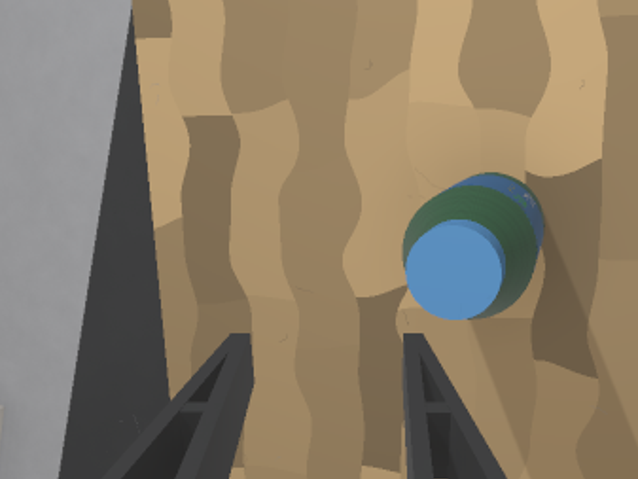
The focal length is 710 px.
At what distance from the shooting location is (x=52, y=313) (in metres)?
1.548

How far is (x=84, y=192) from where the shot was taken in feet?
4.808

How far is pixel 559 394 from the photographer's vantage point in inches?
12.08

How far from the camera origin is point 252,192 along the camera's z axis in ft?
1.123

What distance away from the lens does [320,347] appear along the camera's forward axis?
1.128ft

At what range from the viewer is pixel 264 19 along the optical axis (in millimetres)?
326

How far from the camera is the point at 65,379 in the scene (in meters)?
1.569

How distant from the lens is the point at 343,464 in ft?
1.150
